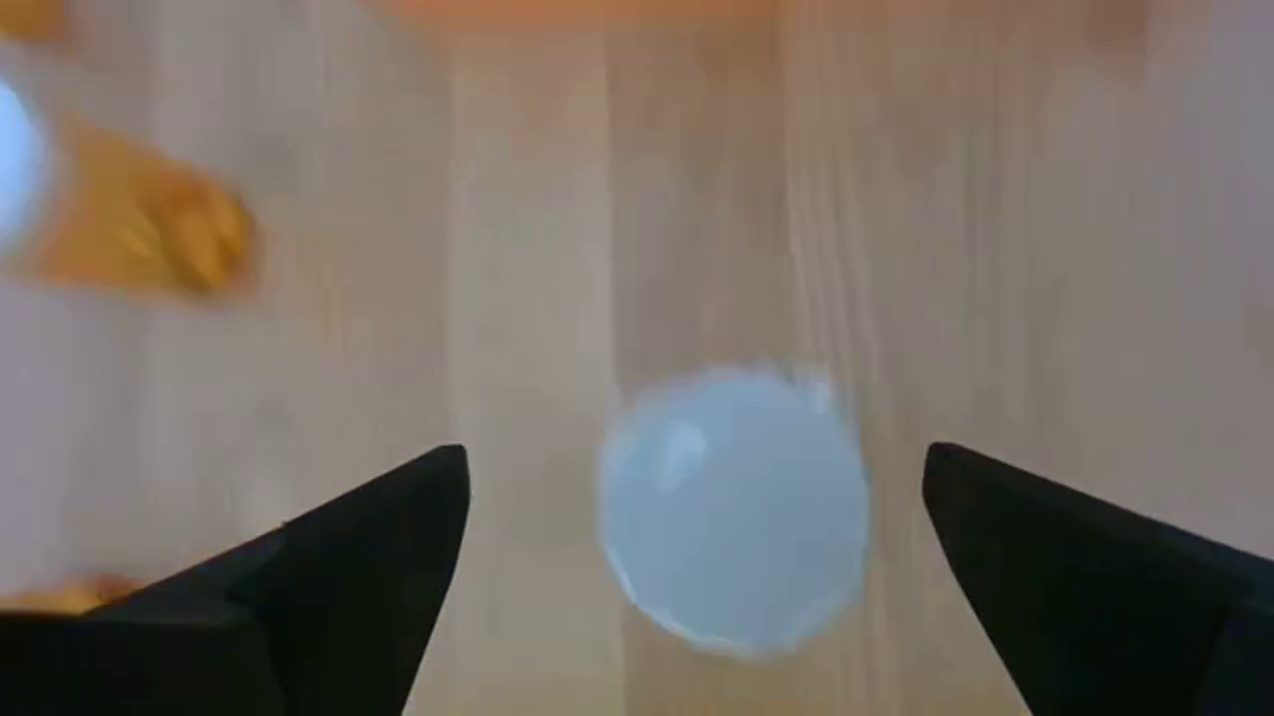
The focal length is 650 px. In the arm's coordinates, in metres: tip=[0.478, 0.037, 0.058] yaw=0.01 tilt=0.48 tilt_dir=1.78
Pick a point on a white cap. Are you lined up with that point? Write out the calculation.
White cap: pixel (735, 506)
Where the gripper would land: (702, 476)
Error right in the picture: about 0.005 m
Error up in the picture: about -0.005 m
Picture right, in the arm's axes = (cos(yaw), sin(yaw)) = (cos(0.01), sin(0.01)) = (1.000, 0.010)
Picture up, in the arm's axes = (-sin(yaw), cos(yaw)) = (-0.010, 1.000)
Move = error right * picture right + error up * picture up = 0.005 * (1.000, 0.010) + (-0.005) * (-0.010, 1.000) = (0.005, -0.005) m
Goal = tip + move = (0.478, 0.037) + (0.005, -0.005) = (0.483, 0.032) m
Distance to move = sqrt(0.005^2 + (-0.005)^2) = 0.007 m
Lined up (within 0.02 m)? 0.007 < 0.02, so yes
